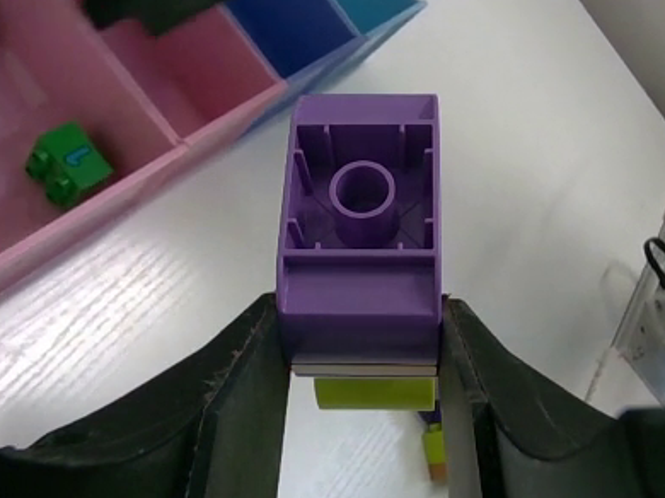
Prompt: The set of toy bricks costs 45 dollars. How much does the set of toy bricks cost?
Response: The set of toy bricks costs 45 dollars.

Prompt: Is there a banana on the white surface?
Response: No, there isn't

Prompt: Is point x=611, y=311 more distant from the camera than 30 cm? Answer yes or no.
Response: Yes

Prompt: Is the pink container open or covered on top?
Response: Open on top

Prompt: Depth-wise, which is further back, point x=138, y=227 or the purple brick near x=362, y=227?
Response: point x=138, y=227

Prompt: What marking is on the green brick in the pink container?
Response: A blue number 1

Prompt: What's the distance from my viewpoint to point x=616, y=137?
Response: Its depth is about 67.3 cm.

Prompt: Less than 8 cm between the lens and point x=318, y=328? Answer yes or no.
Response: No

